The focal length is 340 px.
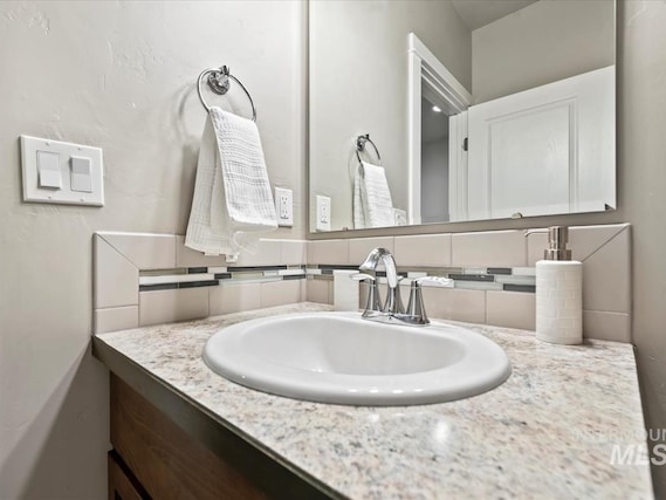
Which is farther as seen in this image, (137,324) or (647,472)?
(137,324)

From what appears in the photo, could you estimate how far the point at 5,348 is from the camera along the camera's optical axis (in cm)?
61

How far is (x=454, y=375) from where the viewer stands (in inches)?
15.5

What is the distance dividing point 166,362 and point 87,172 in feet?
1.46

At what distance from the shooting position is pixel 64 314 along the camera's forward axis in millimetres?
665

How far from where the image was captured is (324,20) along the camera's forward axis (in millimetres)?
1139

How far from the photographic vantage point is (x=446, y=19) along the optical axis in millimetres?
860

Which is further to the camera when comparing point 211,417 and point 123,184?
point 123,184

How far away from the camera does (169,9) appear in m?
0.83

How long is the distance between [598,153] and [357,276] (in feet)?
1.77

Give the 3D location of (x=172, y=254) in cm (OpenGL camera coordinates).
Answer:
(-39, -1, -82)

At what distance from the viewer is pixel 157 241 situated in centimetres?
79

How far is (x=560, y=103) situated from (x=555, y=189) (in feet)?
0.59

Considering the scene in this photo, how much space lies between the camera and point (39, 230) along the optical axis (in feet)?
2.11

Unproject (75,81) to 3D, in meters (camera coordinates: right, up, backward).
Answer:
(-0.52, 0.34, -0.69)

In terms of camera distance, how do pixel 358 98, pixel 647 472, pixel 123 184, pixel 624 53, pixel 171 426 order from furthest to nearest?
pixel 358 98 > pixel 123 184 > pixel 624 53 > pixel 171 426 > pixel 647 472

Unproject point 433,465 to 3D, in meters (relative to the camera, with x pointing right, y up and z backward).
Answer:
(0.07, -0.16, -0.24)

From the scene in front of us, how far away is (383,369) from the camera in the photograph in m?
0.69

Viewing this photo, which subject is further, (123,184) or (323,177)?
(323,177)

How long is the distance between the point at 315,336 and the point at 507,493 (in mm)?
597

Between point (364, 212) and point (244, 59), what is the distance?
22.2 inches

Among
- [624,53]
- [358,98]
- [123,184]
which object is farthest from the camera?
[358,98]

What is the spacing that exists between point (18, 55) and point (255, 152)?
0.46 meters
